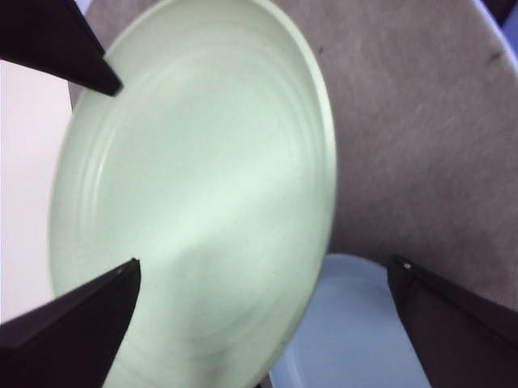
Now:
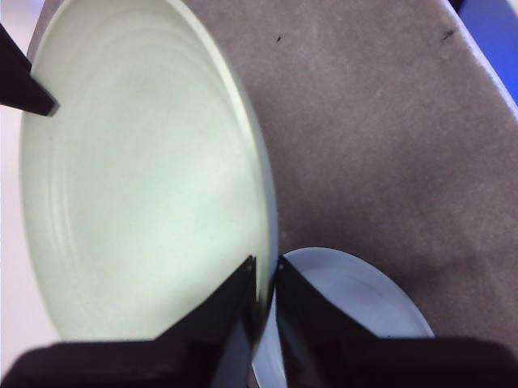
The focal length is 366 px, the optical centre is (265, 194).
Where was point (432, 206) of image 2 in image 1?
[466, 224]
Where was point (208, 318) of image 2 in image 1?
on the gripper
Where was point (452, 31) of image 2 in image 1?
[499, 54]
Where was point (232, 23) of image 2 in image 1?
hidden
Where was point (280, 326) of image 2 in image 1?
on the gripper
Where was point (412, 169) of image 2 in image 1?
[447, 185]
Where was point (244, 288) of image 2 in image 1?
on the gripper
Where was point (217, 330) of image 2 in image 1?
on the gripper
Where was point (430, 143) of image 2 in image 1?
[469, 161]
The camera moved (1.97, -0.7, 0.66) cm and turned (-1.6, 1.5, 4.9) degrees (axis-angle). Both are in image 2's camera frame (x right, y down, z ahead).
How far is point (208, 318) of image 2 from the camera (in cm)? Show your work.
In image 1: it moves with the camera, so can't triangulate
Depth by eye ≈ 8.7 cm
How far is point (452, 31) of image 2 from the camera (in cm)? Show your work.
In image 1: (499, 54)
Lens distortion: small
With the camera's turn undone = (499, 54) rotated by (1.6, -1.5, -4.9) degrees = (475, 25)
Parallax in x = 475 - 452 = 23 px
Pixels from centre = 475 - 265 = 210 px
Depth = (focal length × move right - pixels from centre × move ahead) / parallax = (366 × 1.97 - 210 × 0.66) / 23 = (721.02 - 138.6) / 23 = 582.42 / 23 = 25.3 cm
